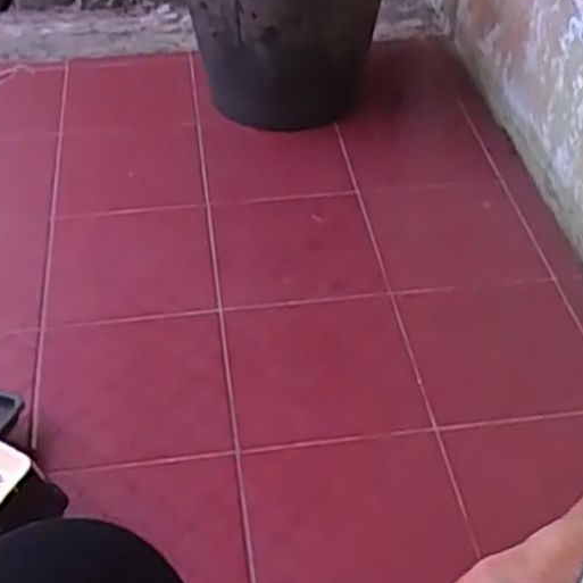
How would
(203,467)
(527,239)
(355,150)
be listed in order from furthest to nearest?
(355,150) > (527,239) > (203,467)

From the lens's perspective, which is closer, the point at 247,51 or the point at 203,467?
the point at 203,467

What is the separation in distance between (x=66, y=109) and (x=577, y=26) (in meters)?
0.733

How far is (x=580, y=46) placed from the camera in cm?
101.3

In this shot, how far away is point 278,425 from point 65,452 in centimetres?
21.2

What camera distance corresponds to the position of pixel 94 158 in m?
1.227

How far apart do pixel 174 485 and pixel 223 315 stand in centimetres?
22.3

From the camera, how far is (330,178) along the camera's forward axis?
3.832 ft

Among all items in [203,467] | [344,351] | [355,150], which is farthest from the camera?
[355,150]

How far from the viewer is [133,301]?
1002mm

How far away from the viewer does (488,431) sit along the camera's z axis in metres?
0.882

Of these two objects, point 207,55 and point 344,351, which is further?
point 207,55

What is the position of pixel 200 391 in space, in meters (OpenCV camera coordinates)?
(-0.095, 0.105, 0.910)

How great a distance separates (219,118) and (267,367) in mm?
488

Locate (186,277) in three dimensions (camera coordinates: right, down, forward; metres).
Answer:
(-0.124, -0.016, 1.028)

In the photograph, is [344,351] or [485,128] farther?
[485,128]

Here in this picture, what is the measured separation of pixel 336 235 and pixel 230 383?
0.921ft

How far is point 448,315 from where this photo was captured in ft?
3.216

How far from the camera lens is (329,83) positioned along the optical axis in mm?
1237

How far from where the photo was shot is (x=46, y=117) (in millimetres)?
1288

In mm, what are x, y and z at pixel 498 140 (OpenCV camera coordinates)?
(293, -214, 1229)

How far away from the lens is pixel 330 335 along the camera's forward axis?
3.218ft

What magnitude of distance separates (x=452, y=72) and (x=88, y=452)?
0.833 meters
